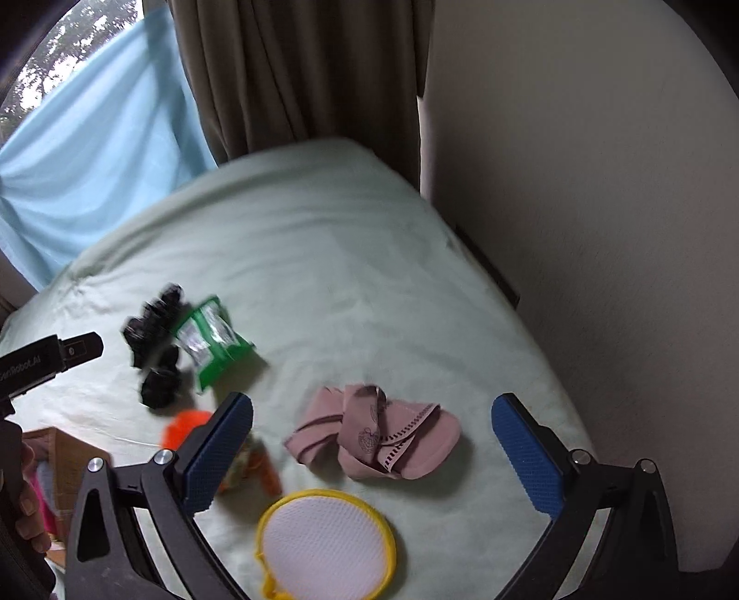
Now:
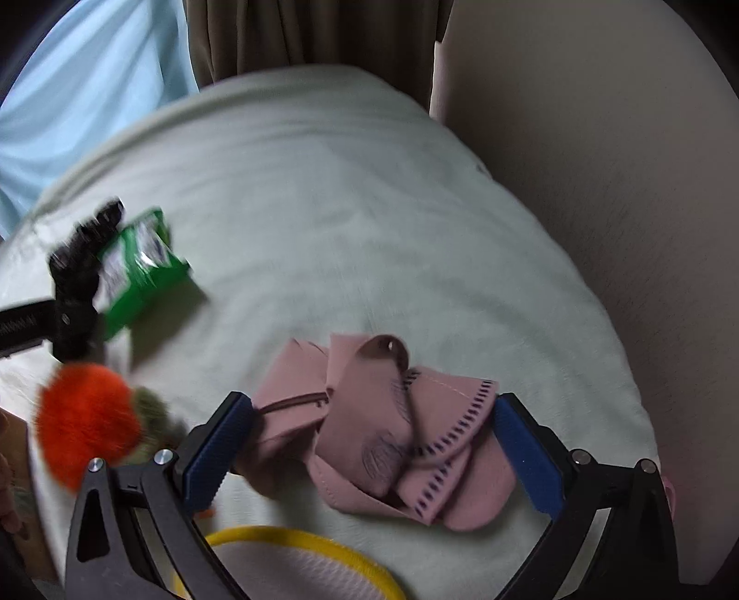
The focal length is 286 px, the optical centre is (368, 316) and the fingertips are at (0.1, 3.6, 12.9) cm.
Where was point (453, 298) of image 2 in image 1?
[418, 355]
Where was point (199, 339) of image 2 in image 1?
[266, 390]
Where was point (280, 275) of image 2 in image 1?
[313, 348]
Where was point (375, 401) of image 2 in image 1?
[362, 415]
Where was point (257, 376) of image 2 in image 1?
[305, 409]
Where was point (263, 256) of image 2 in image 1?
[300, 335]
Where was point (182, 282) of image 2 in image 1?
[250, 355]
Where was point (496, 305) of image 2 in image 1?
[446, 357]
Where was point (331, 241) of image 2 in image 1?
[343, 322]
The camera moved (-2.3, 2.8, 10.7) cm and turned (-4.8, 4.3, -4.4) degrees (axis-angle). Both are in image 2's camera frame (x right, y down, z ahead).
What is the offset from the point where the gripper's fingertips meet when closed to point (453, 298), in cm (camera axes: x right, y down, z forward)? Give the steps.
Same point in image 1: (418, 355)
Lens distortion: small
With the camera's turn undone = (418, 355) rotated by (4.8, -4.3, 4.4) degrees = (394, 333)
Disparity in x = 394 - 453 = -59 px
Pixels from centre = 394 - 368 = 26 px
Depth = (focal length * move right - pixels from centre * move ahead) / disparity = (286 * (-2.3) - 26 * 10.7) / (-59) = (-657.8 - 278.2) / (-59) = -936 / (-59) = 15.9 cm
Right of the camera: about 4.9 cm
Down from the camera: about -1.0 cm
From the fingertips = (right, down, depth) - fingertips = (4.9, -1.0, 15.9) - (0.1, 3.6, 12.9) = (4.8, -4.6, 3.0) cm
Between the fingers? no
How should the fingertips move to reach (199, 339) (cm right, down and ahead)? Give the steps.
Same point in image 1: (266, 390)
Lens distortion: too large to triangulate
Depth by eye: about 14.5 cm
Right of the camera: about -9.9 cm
Down from the camera: about 1.4 cm
From the fingertips = (right, down, depth) - fingertips = (-9.9, 1.4, 14.5) - (0.1, 3.6, 12.9) = (-10.0, -2.2, 1.6) cm
Between the fingers? no
